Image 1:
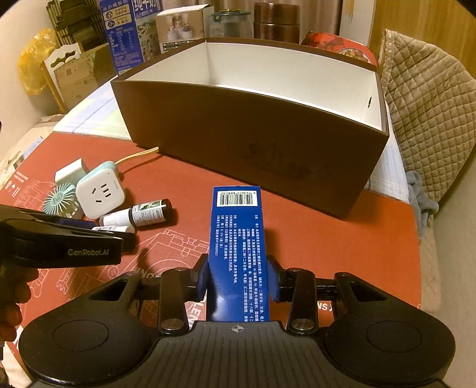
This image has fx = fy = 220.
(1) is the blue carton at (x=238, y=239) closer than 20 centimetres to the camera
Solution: Yes
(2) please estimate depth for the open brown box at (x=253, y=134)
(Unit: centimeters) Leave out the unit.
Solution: 20.4
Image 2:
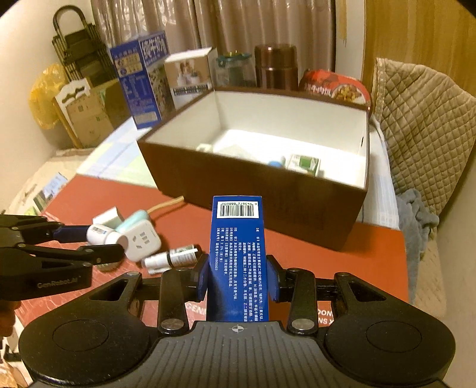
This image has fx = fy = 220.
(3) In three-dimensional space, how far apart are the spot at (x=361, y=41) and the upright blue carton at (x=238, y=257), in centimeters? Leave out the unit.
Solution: 69.6
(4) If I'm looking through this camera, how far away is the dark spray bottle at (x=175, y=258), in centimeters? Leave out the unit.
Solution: 28.7
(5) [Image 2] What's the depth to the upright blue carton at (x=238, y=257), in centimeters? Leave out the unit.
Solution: 12.9
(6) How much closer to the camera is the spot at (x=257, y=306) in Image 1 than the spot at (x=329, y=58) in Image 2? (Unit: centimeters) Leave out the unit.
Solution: 95.4
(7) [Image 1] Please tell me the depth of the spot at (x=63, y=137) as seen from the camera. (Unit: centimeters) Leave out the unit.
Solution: 38.5
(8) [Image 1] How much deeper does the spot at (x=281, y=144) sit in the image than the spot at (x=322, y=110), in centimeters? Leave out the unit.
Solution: 4.6
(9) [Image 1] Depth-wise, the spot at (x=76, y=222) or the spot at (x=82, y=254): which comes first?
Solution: spot at (x=82, y=254)
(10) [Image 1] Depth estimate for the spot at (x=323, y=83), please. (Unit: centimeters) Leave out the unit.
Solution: 33.2
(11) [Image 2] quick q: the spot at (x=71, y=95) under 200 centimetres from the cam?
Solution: Yes
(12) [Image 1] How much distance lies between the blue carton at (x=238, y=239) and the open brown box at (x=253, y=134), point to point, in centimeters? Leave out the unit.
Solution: 11.2
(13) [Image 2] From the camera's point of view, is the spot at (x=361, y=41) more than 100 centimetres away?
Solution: No
